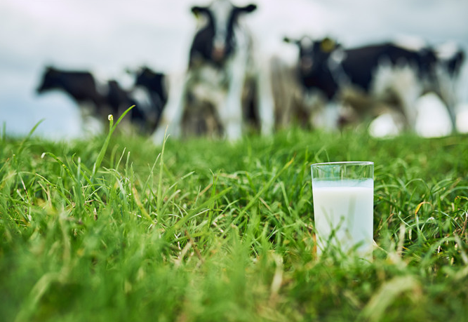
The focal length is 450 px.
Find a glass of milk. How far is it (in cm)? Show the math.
Location: (344, 207)
Edge pixels: (340, 162), (348, 254)
Span in pixels = √((348 - 340)² + (254 - 162)²) = 92 px
Physical span ≈ 11.2 cm
Distance = focal length · physical span / span in pixels = 450 · 11.2 / 92 = 54.8 cm
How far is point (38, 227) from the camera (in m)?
0.535
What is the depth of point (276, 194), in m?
0.630
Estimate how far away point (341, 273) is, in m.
0.510
